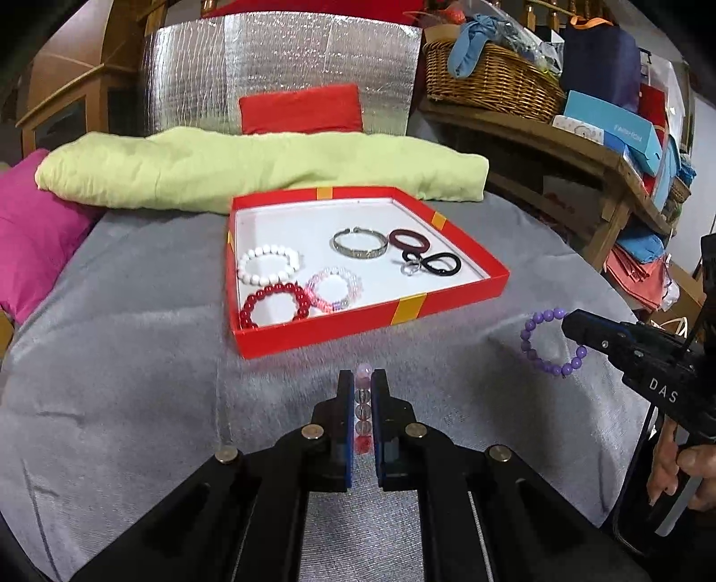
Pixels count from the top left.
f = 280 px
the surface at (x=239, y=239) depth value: 12.2 in.
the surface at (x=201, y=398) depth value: 6.3 in.
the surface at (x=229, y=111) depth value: 27.7 in.
